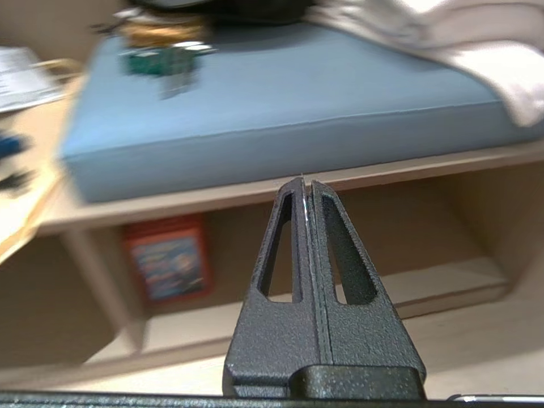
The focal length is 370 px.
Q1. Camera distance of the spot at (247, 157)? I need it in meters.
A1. 0.483

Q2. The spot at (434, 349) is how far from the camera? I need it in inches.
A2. 30.4

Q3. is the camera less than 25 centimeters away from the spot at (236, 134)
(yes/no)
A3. No

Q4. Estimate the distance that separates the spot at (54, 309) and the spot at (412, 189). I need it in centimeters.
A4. 93.1

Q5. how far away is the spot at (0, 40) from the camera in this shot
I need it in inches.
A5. 29.1

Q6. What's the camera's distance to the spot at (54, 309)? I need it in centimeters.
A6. 77.0

